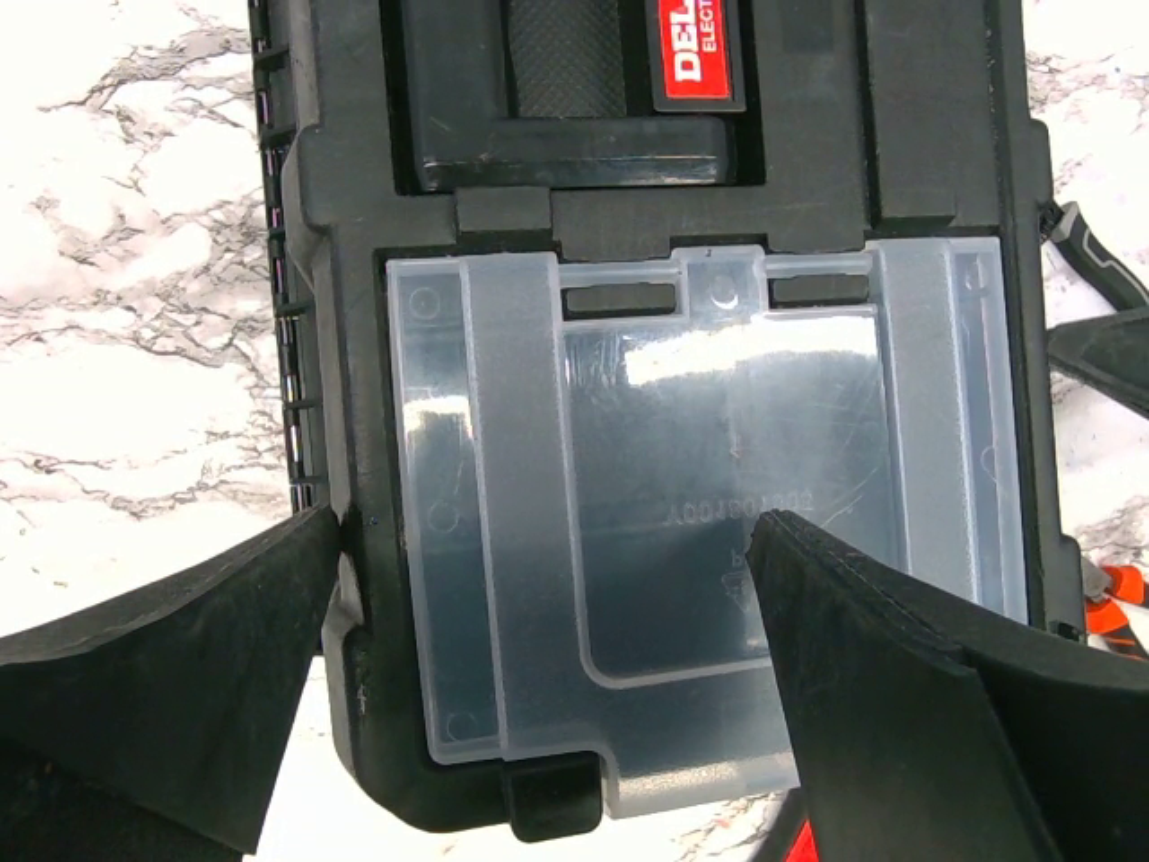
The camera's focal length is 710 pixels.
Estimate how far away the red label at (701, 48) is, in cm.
15.8
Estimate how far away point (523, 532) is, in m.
0.141
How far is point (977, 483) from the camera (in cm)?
15.9
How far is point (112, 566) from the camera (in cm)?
31.8
